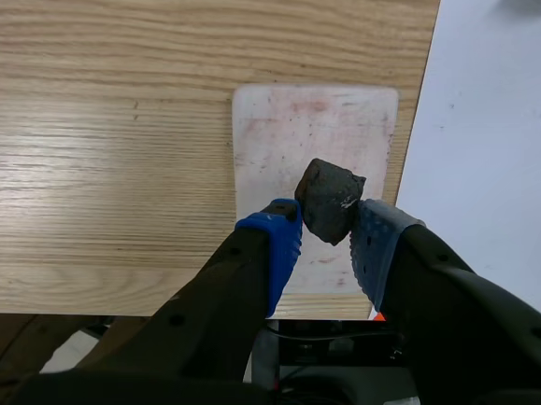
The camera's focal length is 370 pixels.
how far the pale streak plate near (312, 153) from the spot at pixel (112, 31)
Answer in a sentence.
Taking depth into account, the pale streak plate near (312, 153) and the spot at pixel (112, 31) are 3.3 in apart.

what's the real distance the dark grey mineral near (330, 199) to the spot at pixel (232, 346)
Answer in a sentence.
The segment joining the dark grey mineral near (330, 199) and the spot at pixel (232, 346) has a length of 2.5 in.

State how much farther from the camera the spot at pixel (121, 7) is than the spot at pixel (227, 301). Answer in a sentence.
The additional distance from the camera to the spot at pixel (121, 7), beyond the spot at pixel (227, 301), is 1.7 in.

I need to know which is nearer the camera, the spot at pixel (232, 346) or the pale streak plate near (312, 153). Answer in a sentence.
From the camera's viewpoint, the closer of the spot at pixel (232, 346) and the pale streak plate near (312, 153) is the spot at pixel (232, 346).

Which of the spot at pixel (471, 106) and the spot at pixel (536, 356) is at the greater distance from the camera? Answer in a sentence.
Comparing the spot at pixel (536, 356) and the spot at pixel (471, 106), the more distant object is the spot at pixel (471, 106).

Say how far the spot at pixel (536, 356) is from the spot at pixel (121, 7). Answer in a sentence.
A straight line from the spot at pixel (536, 356) to the spot at pixel (121, 7) would be 6.0 in long.

